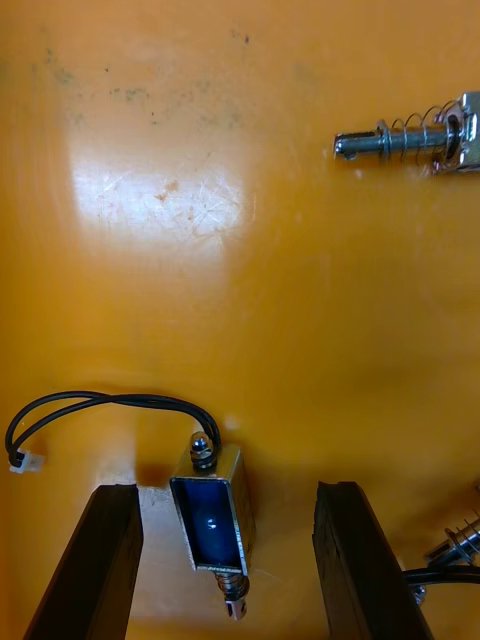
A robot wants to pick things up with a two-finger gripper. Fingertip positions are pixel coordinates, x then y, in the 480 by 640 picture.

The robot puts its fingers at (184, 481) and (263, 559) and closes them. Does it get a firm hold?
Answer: No

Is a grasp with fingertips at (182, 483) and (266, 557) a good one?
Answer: No

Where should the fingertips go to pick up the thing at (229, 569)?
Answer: [[156, 525], [293, 510]]

